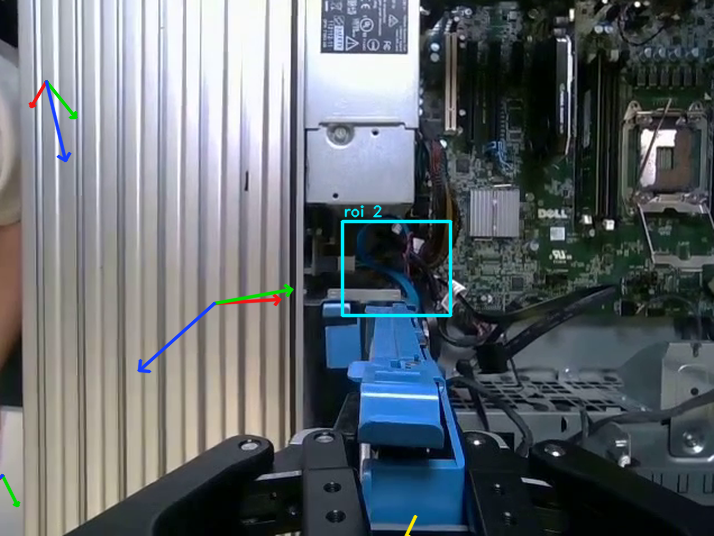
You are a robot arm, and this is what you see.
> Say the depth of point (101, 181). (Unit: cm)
It's 42.5cm away.
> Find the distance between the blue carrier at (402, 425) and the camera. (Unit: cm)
Looks like 10.5cm.
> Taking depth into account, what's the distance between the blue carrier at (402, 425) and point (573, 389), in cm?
I get 33.8cm.
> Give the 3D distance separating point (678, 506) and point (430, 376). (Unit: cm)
About 6.1cm apart.
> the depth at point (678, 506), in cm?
Close to 8.5cm.
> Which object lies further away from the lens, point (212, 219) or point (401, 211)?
Point (212, 219) is further away.
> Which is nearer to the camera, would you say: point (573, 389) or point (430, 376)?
Point (430, 376) is nearer.
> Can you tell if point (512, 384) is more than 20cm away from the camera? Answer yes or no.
Yes
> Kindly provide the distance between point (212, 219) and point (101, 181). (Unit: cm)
It comes to 11.4cm.
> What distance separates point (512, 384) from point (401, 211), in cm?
roughly 20.4cm
